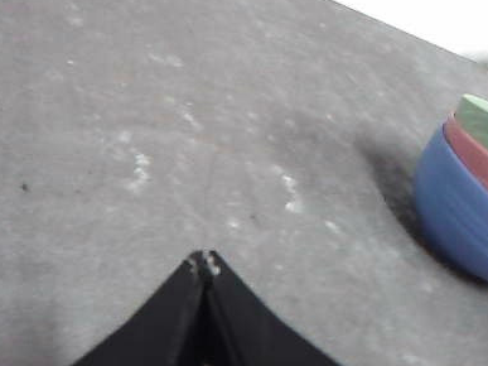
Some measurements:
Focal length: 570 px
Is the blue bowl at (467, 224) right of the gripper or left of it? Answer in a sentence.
Horizontally, the blue bowl is offset from the gripper to the right.
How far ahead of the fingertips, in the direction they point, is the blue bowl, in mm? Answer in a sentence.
The approach-axis offset between the TCP and the blue bowl is 253 mm.
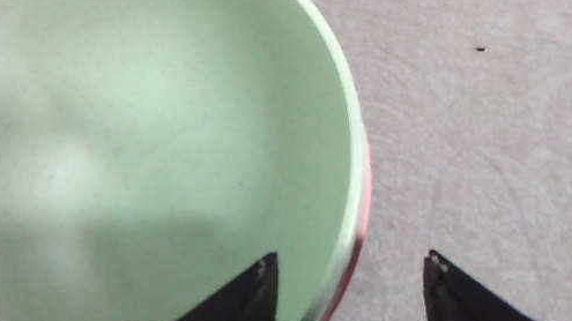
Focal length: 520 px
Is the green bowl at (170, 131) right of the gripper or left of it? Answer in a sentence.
Horizontally, the green bowl is offset from the gripper to the left.
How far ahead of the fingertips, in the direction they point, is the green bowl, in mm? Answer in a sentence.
The approach-axis offset between the TCP and the green bowl is 86 mm.
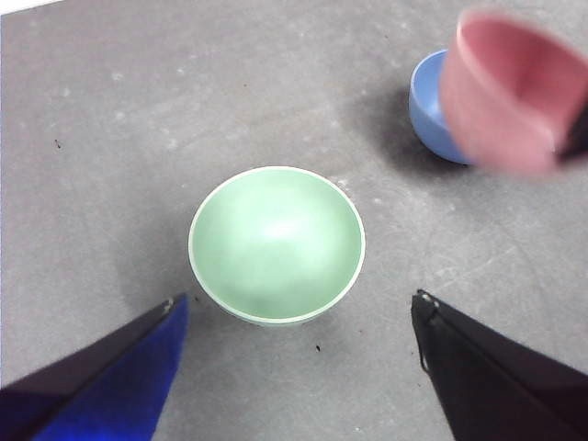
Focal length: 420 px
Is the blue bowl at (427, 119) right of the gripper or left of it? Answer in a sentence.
Horizontally, the blue bowl at (427, 119) is offset from the gripper to the right.
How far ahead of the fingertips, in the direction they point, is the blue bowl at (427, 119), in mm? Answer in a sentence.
The approach-axis offset between the TCP and the blue bowl at (427, 119) is 339 mm.
